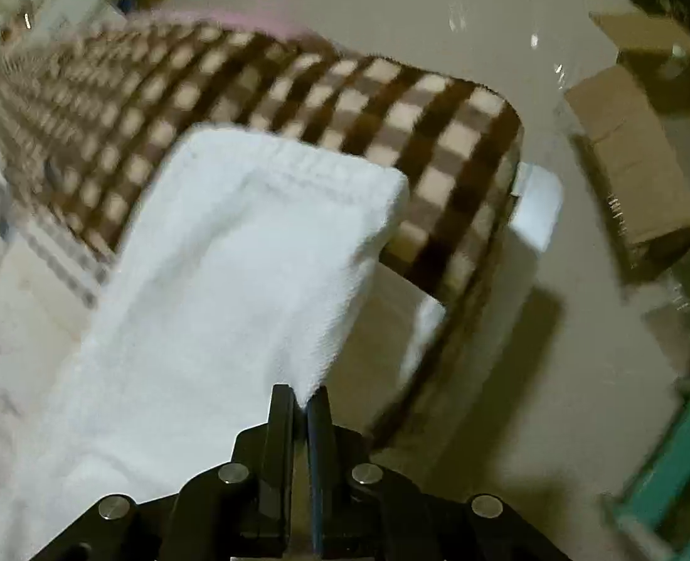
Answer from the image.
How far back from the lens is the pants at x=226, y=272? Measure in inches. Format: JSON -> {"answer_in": 5.1}
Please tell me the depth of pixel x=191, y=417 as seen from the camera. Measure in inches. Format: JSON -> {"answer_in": 4.8}
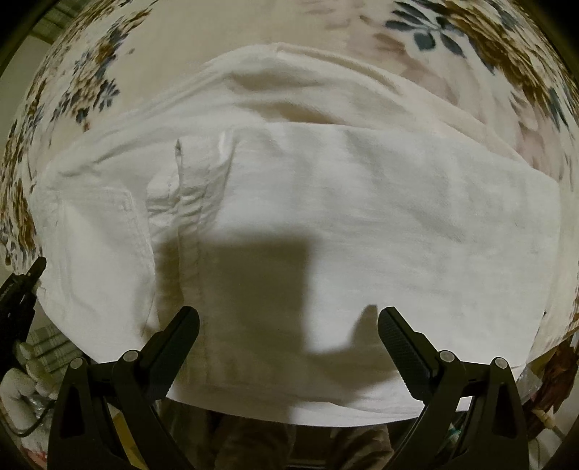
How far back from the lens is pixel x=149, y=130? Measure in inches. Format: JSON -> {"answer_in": 4.4}
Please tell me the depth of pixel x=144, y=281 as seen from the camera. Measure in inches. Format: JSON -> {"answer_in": 5.0}
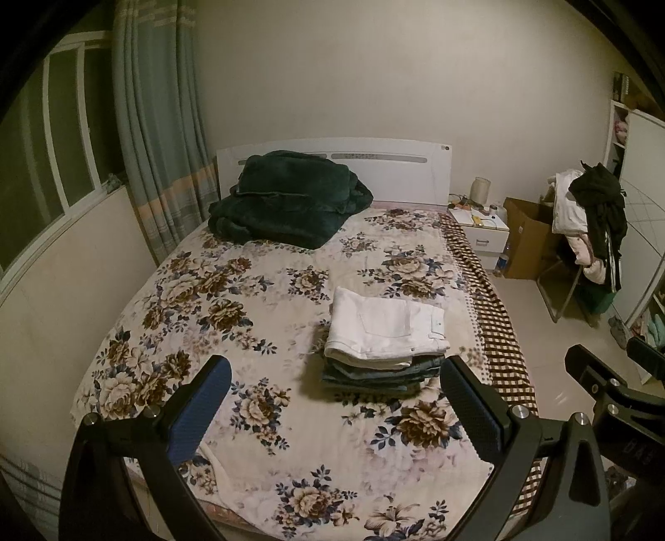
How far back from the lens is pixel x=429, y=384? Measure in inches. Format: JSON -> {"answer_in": 24.3}
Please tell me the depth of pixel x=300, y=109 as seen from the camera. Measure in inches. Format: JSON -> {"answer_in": 51.0}
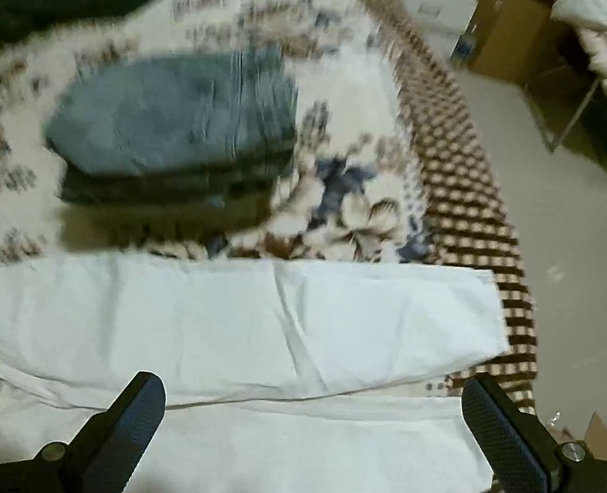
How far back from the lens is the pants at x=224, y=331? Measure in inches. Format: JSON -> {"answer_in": 11.7}
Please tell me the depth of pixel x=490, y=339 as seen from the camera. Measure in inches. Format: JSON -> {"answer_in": 12.6}
